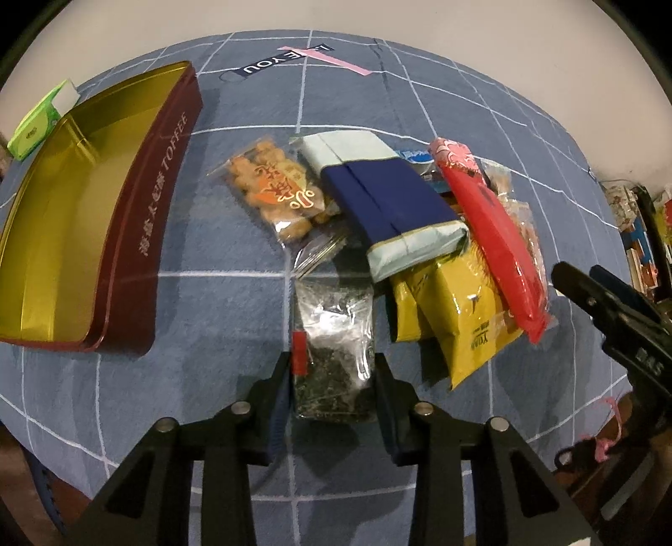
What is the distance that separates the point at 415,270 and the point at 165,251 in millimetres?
146

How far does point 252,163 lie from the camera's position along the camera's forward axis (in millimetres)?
141

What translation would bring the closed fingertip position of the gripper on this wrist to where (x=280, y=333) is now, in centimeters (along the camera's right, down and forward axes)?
(-2.6, -1.2, 0.1)

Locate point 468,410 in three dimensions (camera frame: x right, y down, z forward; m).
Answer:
(0.085, 0.075, 0.130)

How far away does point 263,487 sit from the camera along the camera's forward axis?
0.105 m

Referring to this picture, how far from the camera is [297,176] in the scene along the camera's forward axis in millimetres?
138

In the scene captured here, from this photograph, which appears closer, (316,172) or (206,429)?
(206,429)

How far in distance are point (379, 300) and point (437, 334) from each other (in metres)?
0.038

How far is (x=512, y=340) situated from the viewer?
0.412 ft

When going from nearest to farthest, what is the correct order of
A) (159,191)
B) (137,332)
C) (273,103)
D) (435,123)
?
1. (137,332)
2. (159,191)
3. (273,103)
4. (435,123)

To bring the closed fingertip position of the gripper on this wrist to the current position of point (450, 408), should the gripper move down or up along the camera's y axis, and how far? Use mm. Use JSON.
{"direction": "down", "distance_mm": 35}

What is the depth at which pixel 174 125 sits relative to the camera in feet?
0.421

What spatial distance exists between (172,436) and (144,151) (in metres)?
0.140

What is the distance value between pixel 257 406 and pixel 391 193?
0.358ft

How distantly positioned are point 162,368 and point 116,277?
0.188 ft

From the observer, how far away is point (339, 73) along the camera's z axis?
0.209 metres

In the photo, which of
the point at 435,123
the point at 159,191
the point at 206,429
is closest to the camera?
the point at 206,429

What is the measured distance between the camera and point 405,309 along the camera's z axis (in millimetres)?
128

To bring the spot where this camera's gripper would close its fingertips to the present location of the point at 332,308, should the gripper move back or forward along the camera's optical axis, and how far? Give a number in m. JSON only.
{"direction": "back", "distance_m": 0.018}

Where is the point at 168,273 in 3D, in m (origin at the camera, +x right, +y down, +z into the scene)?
(-0.097, -0.010, 0.132)

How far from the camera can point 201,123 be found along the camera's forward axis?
0.168 metres

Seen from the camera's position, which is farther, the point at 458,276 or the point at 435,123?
the point at 435,123

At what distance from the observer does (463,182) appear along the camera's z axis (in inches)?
4.67

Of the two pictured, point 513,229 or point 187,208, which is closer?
point 513,229

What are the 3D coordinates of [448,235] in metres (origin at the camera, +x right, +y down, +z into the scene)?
(0.051, -0.024, 0.103)

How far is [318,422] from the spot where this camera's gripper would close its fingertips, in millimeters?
35

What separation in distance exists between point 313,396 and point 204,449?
0.172 feet
